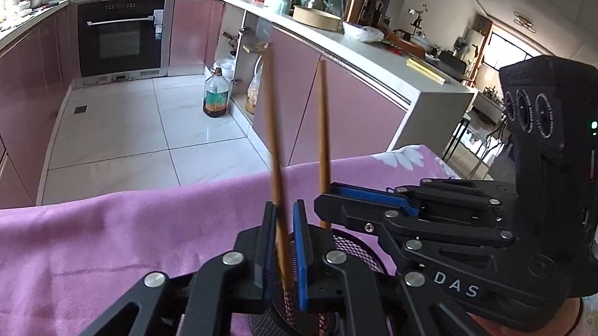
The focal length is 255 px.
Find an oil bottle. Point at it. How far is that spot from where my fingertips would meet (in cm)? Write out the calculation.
Where the fingertips would meet: at (283, 207), depth ≈ 13.1 cm
Oil bottle: at (217, 93), depth ≈ 161.4 cm
Forward = object depth - fingertip depth = 161.4 - 13.1 = 148.3 cm
Right of the fingertips ≈ -43.1 cm
Down from the fingertips ≈ -34.8 cm
Straight-line distance = √(forward² + right² + down²) = √(148.3² + (-43.1)² + (-34.8)²) = 158.3 cm
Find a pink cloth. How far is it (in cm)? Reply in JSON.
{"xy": [96, 249], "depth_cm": 18.7}
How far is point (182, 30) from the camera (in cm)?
185.8
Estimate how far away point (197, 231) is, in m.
0.24
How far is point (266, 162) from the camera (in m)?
1.43
